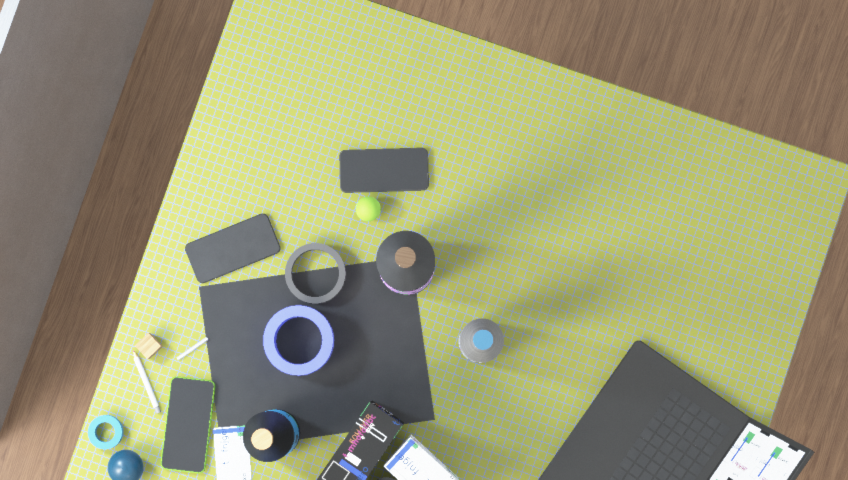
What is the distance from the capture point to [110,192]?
4.142 m

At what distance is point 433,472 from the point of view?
3.167m

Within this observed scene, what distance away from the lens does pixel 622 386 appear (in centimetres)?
332.3

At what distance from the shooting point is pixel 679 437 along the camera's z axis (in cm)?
331.7

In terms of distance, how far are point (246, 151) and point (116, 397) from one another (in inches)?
17.46

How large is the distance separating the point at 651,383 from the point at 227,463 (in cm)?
68.5

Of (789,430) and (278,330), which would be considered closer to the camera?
(278,330)

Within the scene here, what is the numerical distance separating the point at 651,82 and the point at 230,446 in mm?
1294

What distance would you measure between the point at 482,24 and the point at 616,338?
1028mm

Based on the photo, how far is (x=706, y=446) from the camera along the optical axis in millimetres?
3316

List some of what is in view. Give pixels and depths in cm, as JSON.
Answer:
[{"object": "ball", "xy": [125, 466], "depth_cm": 327.0}, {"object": "phone", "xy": [384, 170], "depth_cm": 334.8}]

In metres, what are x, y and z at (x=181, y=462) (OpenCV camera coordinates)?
(-0.384, 0.353, 3.318)

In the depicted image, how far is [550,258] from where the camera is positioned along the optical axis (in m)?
3.347

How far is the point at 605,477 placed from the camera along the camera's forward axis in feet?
10.872

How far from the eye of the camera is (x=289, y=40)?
336.9cm

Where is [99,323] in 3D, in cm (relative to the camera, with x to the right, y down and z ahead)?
(-63.9, 16.4, 412.6)

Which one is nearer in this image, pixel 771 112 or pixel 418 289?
pixel 418 289

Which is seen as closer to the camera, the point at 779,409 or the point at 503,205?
the point at 503,205
